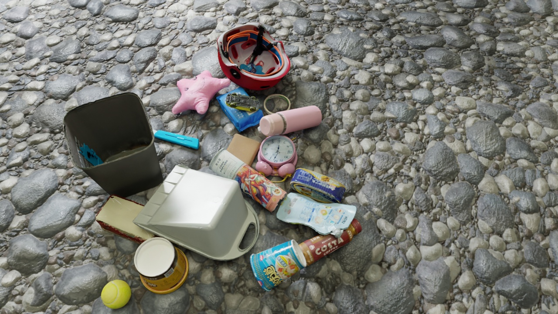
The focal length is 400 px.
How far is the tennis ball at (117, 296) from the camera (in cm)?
93.7
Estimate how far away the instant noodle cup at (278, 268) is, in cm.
95.2
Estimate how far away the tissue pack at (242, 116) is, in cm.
124.4
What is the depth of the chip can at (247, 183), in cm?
108.5
